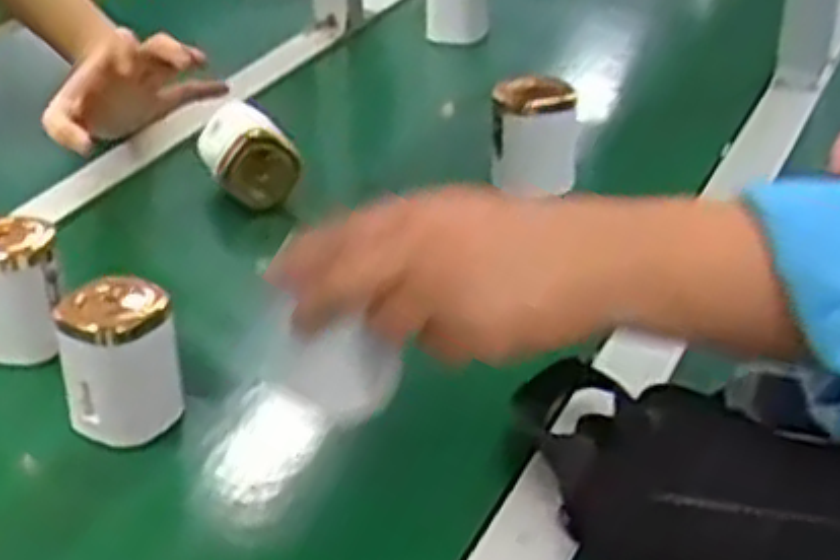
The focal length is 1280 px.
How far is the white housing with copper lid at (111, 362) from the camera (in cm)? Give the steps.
Opposite edges: (118, 275), (118, 449)
Real size ≈ 9.2 cm
Apparent size = 449 − 275 = 174 px
Distance from the camera = focal length × real size ÷ apparent size = 1280 × 9.2 ÷ 174 = 67.7 cm
